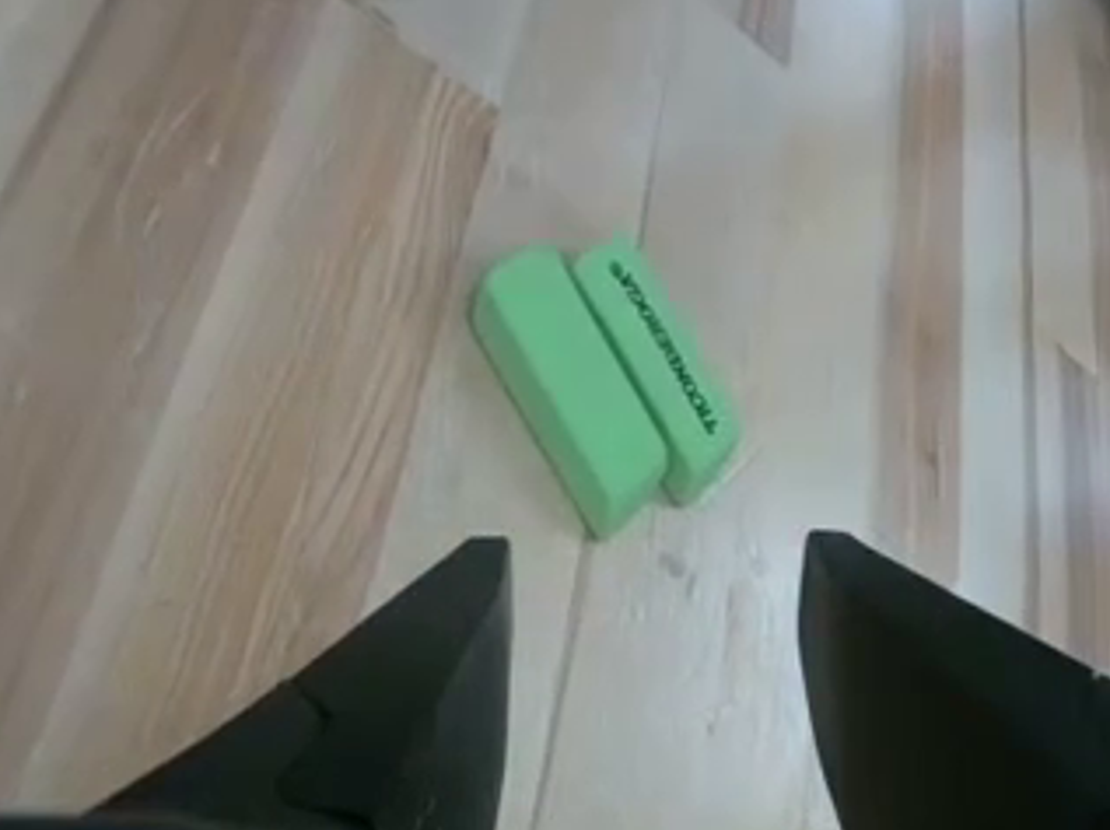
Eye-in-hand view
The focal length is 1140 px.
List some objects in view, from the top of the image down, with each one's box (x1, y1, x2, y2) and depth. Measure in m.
1. green rectangular block: [571, 242, 739, 504], 0.246 m
2. green rectangular block: [469, 249, 669, 539], 0.225 m

